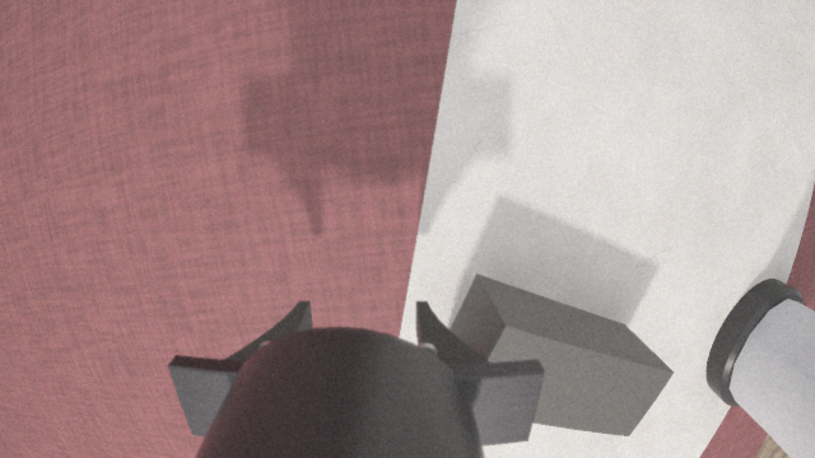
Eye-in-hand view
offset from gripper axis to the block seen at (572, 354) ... 7.5 centimeters right, 1.3 centimeters down
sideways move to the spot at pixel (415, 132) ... 2.0 centimeters right
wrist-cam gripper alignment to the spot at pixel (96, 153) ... 12.9 centimeters left, 6.0 centimeters up
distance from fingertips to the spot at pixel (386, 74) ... 9.0 centimeters
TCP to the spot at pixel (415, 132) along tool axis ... 3.4 centimeters
